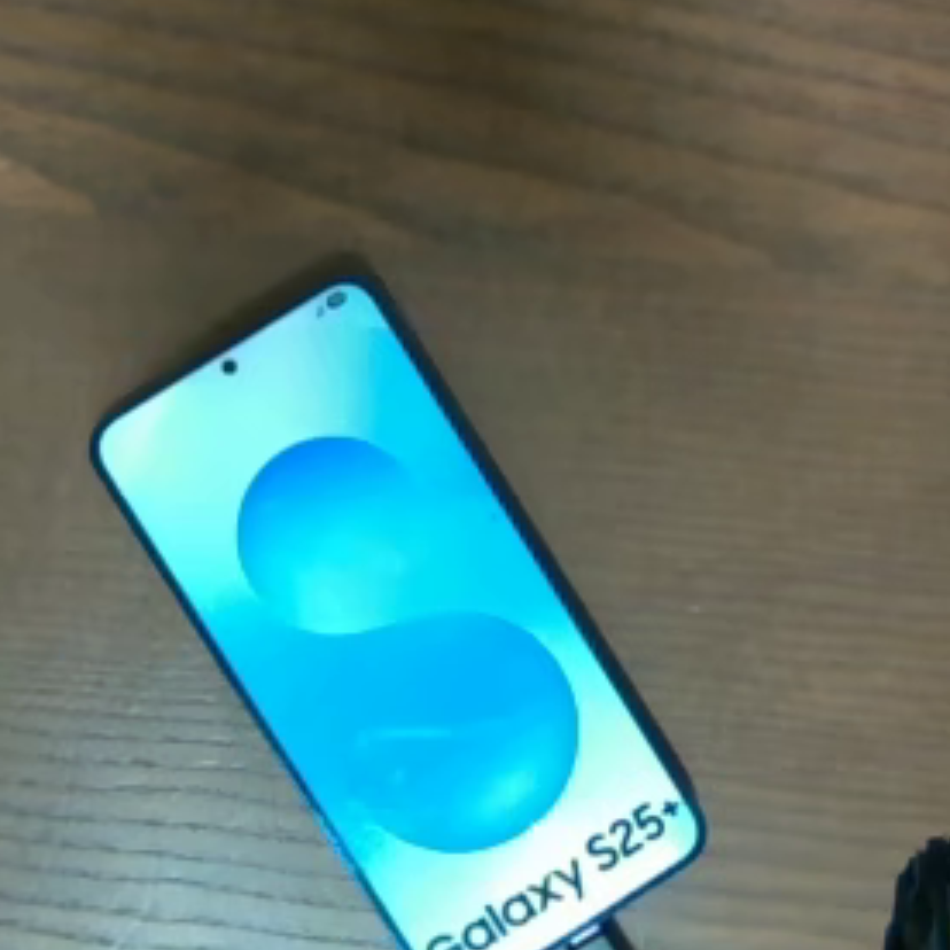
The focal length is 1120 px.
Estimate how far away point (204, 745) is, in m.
0.258
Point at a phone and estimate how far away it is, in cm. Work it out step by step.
Pixel: (321, 511)
Edge pixels: (220, 346), (587, 928)
Size in the image = √((587 - 220)² + (928 - 346)²) = 688 px
True size ≈ 15.5 cm
Depth = focal length × true size / size in the image = 1120 × 15.5 / 688 = 25.2 cm
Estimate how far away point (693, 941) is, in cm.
26.5
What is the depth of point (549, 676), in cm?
25.3
